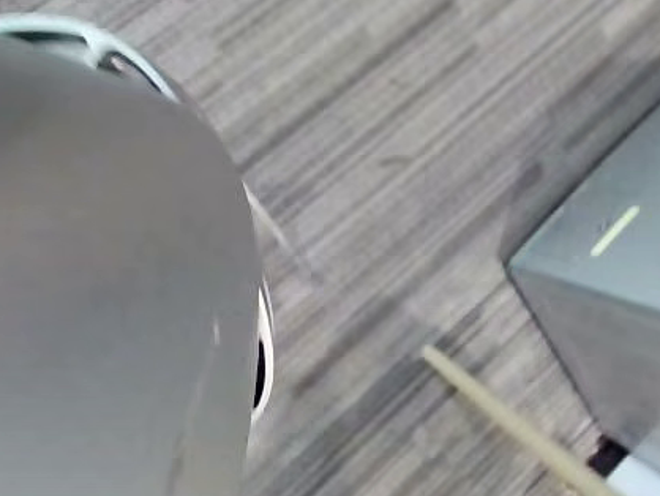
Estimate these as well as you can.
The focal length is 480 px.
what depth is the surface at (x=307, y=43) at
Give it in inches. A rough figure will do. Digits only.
31
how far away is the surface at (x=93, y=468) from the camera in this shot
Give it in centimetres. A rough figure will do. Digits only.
8
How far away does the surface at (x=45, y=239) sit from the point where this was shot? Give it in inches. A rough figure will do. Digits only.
4
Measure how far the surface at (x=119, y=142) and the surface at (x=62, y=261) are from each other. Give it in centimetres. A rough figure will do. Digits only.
3
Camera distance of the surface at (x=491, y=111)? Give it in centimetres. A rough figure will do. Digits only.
91
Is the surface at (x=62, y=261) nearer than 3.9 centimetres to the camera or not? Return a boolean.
False
